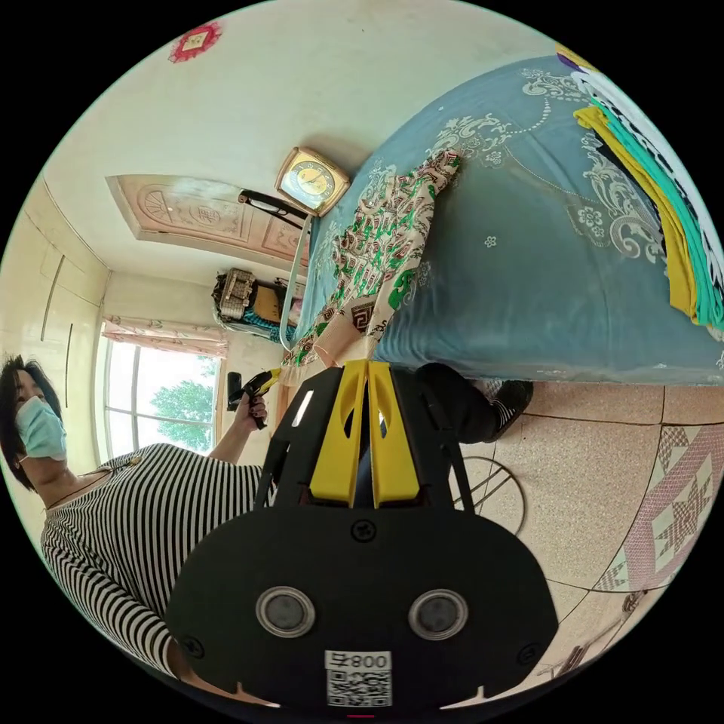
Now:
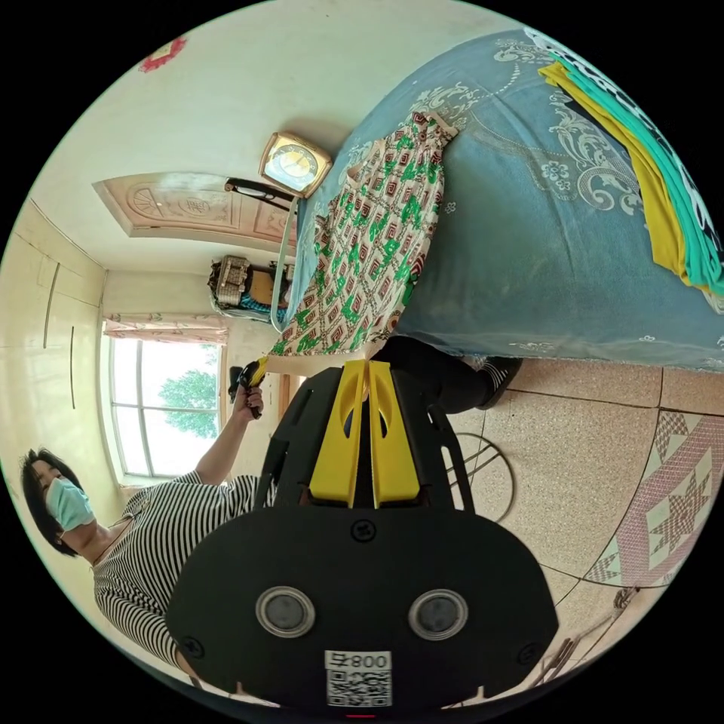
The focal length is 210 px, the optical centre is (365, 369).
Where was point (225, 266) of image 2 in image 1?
[230, 279]
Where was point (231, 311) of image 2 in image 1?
[233, 324]
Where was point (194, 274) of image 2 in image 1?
[198, 285]
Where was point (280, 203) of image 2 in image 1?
[292, 220]
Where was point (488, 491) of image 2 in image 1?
[499, 513]
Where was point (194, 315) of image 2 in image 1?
[195, 326]
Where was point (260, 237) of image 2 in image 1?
[268, 253]
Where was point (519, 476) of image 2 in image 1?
[530, 497]
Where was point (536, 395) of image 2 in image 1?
[547, 419]
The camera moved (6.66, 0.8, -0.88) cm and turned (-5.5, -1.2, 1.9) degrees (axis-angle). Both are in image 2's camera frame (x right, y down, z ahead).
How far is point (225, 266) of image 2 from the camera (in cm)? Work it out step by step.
Same point in image 1: (230, 279)
Lens distortion: too large to triangulate
Depth ≈ 191.3 cm
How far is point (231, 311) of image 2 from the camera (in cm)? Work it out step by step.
Same point in image 1: (233, 324)
Lens distortion: too large to triangulate
Depth ≈ 223.1 cm
